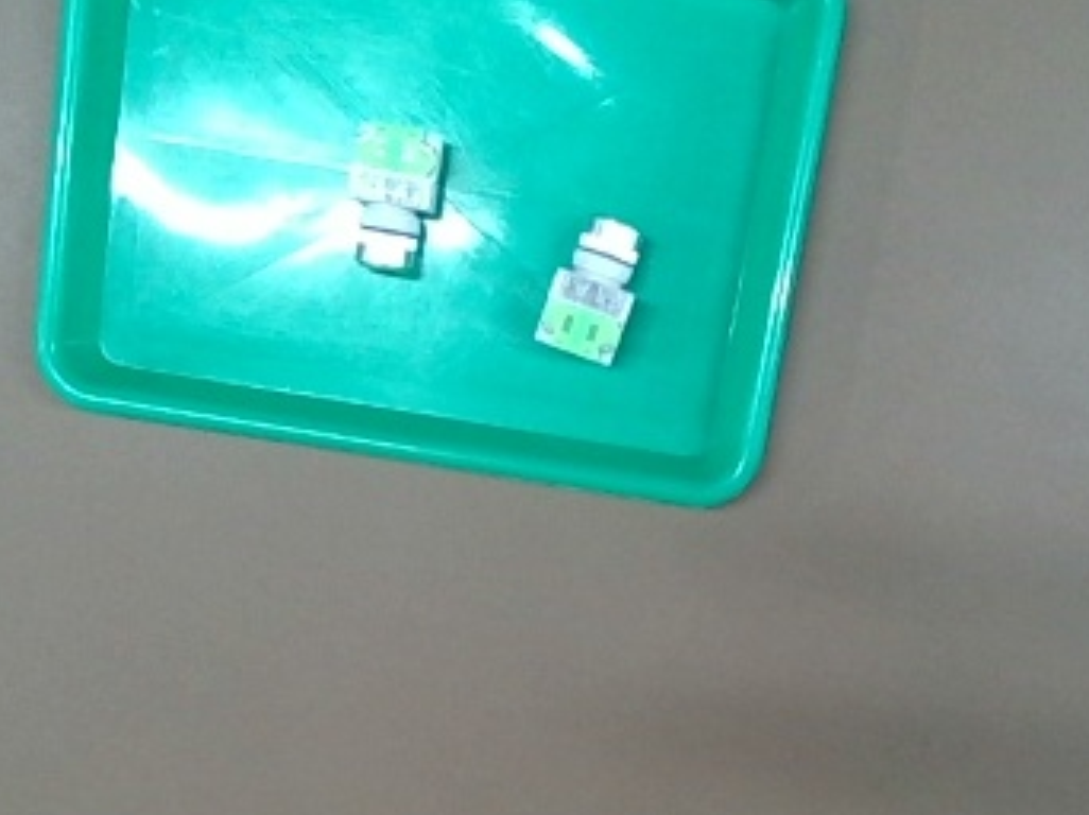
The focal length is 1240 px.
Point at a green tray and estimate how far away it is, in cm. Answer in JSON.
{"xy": [259, 109], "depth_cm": 56.3}
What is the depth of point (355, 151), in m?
0.550
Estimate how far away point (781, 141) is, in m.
0.559
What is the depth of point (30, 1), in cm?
55.2
